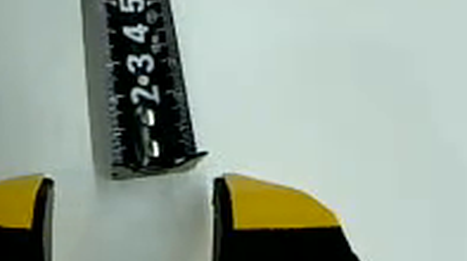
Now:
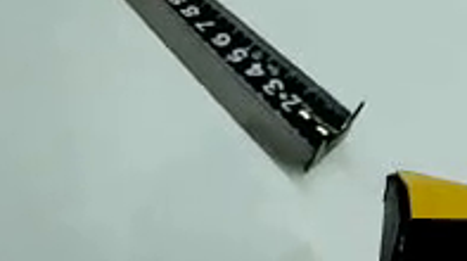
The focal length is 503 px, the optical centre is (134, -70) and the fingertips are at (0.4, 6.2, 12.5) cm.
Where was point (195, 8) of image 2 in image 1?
out of view
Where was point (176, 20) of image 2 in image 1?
out of view
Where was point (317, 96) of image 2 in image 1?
[176, 106]
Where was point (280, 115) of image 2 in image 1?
[118, 105]
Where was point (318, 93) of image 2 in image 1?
[179, 103]
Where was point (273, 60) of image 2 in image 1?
[164, 33]
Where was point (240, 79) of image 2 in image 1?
[107, 38]
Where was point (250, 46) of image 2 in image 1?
[152, 1]
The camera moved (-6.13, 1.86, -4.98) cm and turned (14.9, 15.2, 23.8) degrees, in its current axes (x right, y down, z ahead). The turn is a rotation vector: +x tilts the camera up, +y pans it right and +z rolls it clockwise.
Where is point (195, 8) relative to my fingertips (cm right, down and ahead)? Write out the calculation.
In image 1: out of view, so can't triangulate
Estimated depth: about 20.8 cm
Right of the camera = (x - centre x) * depth / focal length = (195 - 134) * 20.8 / 503 = 2.5 cm
Down from the camera = (y - centre y) * depth / focal length = (8 - (-70)) * 20.8 / 503 = 3.2 cm
Offset = (right, down, depth) - fingertips = (2.5, 3.2, 20.8) - (0.4, 6.2, 12.5) = (2.1, -3.0, 8.3) cm
Between the fingers? no
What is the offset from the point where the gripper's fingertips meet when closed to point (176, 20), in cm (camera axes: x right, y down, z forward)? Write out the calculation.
In image 1: out of view, so can't triangulate
Estimated depth: about 20.3 cm
Right of the camera = (x - centre x) * depth / focal length = (176 - 134) * 20.3 / 503 = 1.7 cm
Down from the camera = (y - centre y) * depth / focal length = (20 - (-70)) * 20.3 / 503 = 3.6 cm
Offset = (right, down, depth) - fingertips = (1.7, 3.6, 20.3) - (0.4, 6.2, 12.5) = (1.3, -2.6, 7.8) cm
Between the fingers? no
